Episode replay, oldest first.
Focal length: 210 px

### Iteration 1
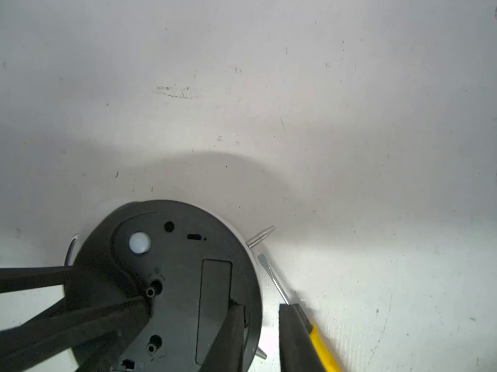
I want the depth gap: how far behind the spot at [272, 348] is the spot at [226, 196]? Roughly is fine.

4 inches

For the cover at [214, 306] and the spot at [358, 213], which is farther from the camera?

The spot at [358, 213]

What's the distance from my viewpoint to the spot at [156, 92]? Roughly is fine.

7 inches


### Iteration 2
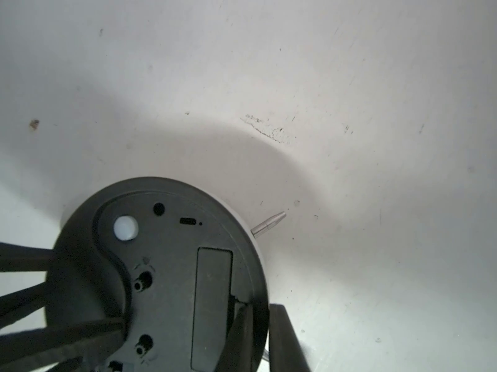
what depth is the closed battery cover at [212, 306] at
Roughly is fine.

4 inches

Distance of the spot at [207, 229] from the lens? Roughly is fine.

4 inches

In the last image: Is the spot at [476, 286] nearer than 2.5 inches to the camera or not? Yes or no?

No

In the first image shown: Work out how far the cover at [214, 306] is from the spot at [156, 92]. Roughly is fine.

7 inches

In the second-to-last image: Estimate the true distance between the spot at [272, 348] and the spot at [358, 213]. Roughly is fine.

6 inches

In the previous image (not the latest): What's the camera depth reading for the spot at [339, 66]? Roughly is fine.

7 inches

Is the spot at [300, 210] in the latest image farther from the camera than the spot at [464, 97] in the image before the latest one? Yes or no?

No

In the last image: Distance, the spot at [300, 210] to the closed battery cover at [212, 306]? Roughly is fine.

3 inches

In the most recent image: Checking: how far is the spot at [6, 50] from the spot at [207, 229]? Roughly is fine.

10 inches

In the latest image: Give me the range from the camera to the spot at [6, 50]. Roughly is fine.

7 inches

